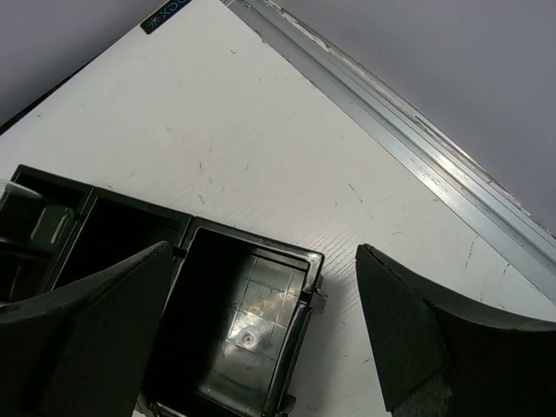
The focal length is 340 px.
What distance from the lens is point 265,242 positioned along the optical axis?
270 millimetres

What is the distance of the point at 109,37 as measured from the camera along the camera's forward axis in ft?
1.780

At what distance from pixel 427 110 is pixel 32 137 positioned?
1.810 feet

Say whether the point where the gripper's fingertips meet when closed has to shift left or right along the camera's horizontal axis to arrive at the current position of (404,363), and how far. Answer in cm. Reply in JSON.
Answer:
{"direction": "right", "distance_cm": 4.1}

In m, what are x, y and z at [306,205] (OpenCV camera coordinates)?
(0.029, -0.009, 0.357)

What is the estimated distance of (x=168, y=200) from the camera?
40.5cm

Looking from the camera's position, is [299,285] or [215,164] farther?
[215,164]

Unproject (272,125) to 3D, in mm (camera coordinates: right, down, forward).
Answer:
(-7, -104, 400)

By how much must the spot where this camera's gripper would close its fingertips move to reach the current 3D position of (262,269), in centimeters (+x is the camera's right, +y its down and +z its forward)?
(-0.9, 4.0, 19.4)

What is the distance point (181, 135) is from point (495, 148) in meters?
0.352

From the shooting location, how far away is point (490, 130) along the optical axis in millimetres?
317

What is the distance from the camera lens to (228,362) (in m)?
0.325

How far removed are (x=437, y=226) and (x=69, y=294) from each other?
0.996ft

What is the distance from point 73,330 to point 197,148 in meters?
0.361

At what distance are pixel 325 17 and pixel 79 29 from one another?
374mm

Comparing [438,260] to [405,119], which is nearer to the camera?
[438,260]

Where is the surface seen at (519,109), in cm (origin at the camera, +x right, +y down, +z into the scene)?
(19.7, -8.5, 27.5)

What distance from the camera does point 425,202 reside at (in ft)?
1.062

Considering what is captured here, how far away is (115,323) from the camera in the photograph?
0.097 meters

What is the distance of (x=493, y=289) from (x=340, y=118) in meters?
0.224

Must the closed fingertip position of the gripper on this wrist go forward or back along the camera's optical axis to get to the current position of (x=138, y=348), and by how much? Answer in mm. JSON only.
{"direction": "back", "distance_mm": 36}

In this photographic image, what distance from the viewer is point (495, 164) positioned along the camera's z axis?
33.8cm

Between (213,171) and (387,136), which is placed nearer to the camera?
(387,136)

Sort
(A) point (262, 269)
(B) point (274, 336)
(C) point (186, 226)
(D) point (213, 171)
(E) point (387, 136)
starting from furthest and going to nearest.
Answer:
(D) point (213, 171) > (E) point (387, 136) > (A) point (262, 269) > (B) point (274, 336) > (C) point (186, 226)

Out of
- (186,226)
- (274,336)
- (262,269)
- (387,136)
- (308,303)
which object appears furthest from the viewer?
(387,136)

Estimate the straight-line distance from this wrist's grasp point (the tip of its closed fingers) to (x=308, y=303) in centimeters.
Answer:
11.4

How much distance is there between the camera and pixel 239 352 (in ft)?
1.068
